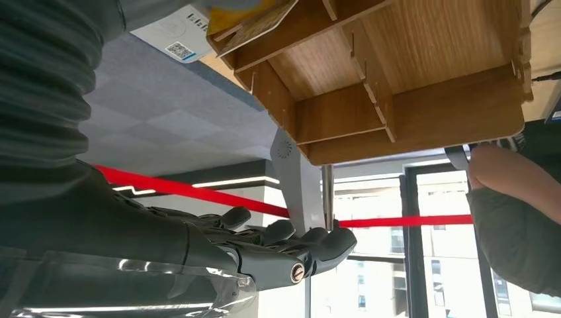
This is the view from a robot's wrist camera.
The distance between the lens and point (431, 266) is 3242 mm.
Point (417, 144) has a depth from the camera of 256 mm.
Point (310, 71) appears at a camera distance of 289 mm.
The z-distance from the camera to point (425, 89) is 264 mm.
